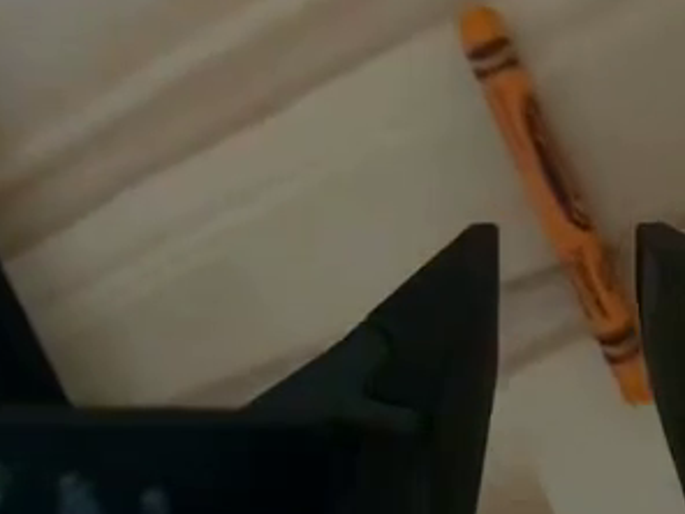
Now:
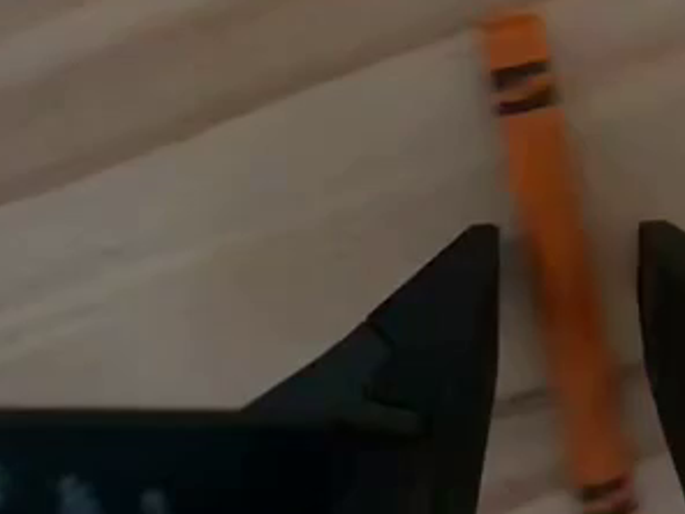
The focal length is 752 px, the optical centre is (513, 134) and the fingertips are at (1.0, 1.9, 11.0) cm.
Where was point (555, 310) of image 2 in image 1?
[545, 206]
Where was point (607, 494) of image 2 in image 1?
[620, 341]
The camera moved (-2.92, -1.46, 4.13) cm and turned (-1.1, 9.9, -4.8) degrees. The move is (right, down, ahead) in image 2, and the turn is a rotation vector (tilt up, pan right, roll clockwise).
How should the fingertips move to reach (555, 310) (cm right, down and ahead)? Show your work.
In image 1: (545, 206)
Lens distortion: small
Without the rotation = (545, 206) rotated by (1.1, -9.9, 4.8) degrees = (409, 189)
Parallax in x = 409 - 555 = -146 px
Pixels from centre = 409 - 513 = -104 px
Depth = (focal length * move right - pixels from centre * move ahead) / parallax = (752 * (-2.92) - (-104) * 4.13) / (-146) = (-2195.84 - (-429.52)) / (-146) = -1766.32 / (-146) = 12.1 cm
Right of the camera = (x - centre x) * depth / focal length = (555 - 513) * 12.1 / 752 = 0.7 cm
Down from the camera = (y - centre y) * depth / focal length = (310 - 134) * 12.1 / 752 = 2.8 cm
Offset = (right, down, depth) - fingertips = (0.7, 2.8, 12.1) - (1.0, 1.9, 11.0) = (-0.3, 0.9, 1.1) cm
Between the fingers? maybe
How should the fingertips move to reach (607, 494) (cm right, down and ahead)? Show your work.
In image 1: (620, 341)
Lens distortion: small
Without the rotation = (620, 341) rotated by (1.1, -9.9, 4.8) degrees = (472, 327)
Parallax in y = 327 - 494 = -167 px
Pixels from centre = 327 - 134 = 193 px
Depth = (focal length * move down - pixels from centre * move ahead) / parallax = (752 * (-1.46) - 193 * 4.13) / (-167) = (-1097.92 - 797.09) / (-167) = -1895.01 / (-167) = 11.3 cm
Right of the camera = (x - centre x) * depth / focal length = (607 - 513) * 11.3 / 752 = 1.4 cm
Down from the camera = (y - centre y) * depth / focal length = (494 - 134) * 11.3 / 752 = 5.4 cm
Offset = (right, down, depth) - fingertips = (1.4, 5.4, 11.3) - (1.0, 1.9, 11.0) = (0.4, 3.5, 0.3) cm
Between the fingers? no
